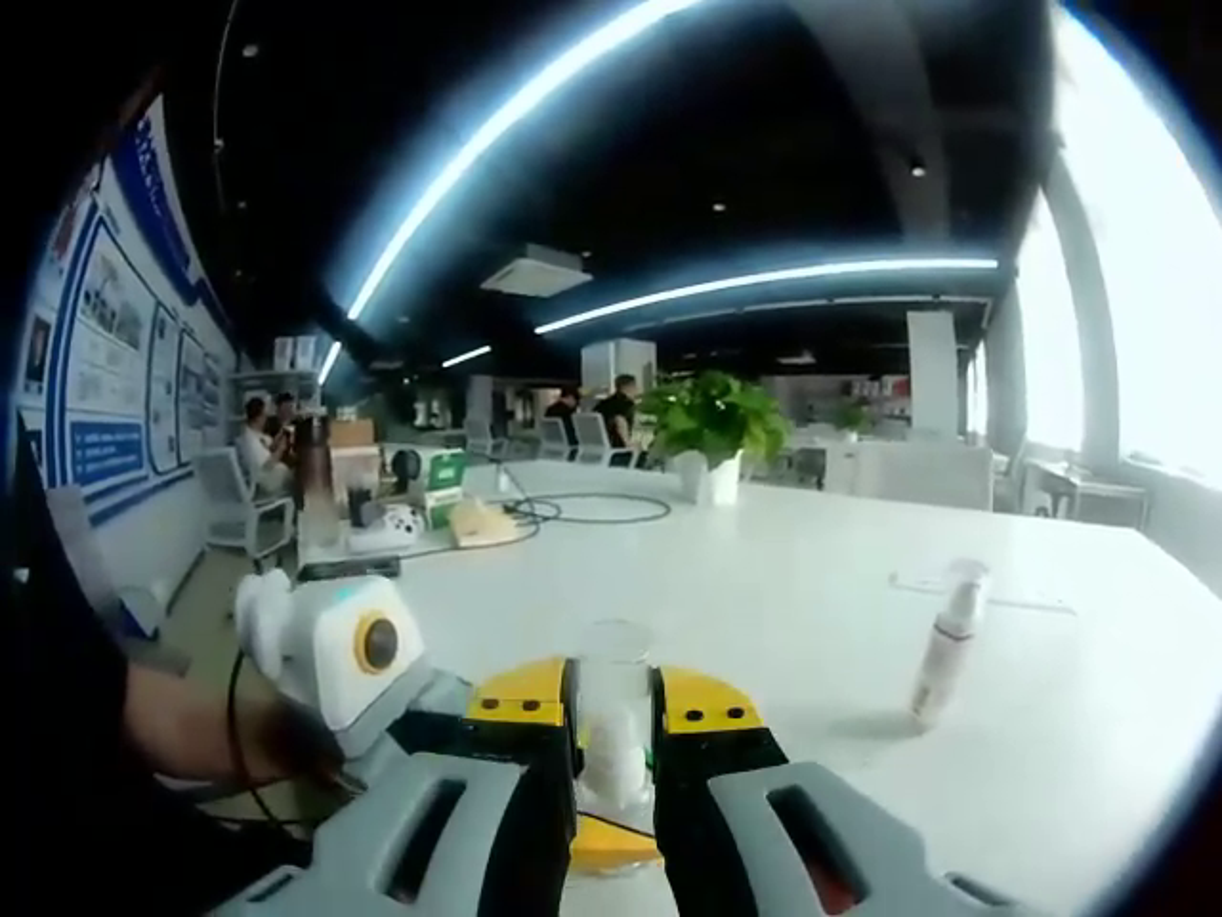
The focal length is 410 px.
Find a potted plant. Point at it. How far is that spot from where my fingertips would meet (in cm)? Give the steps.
Where the fingertips would meet: pixel (661, 634), depth ≈ 12.8 cm
Potted plant: pixel (715, 419), depth ≈ 83.7 cm
Forward = object depth − fingertip depth = 83.7 − 12.8 = 70.9 cm
Right of the fingertips ≈ 17.2 cm
Down from the fingertips ≈ -16.2 cm
Total distance = √(forward² + right² + down²) = √(70.9² + 17.2² + (-16.2)²) = 74.7 cm
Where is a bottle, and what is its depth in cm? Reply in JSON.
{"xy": [951, 635], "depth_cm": 17.3}
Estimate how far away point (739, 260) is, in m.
3.31
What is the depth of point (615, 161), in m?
2.10
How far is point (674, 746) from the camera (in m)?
0.07
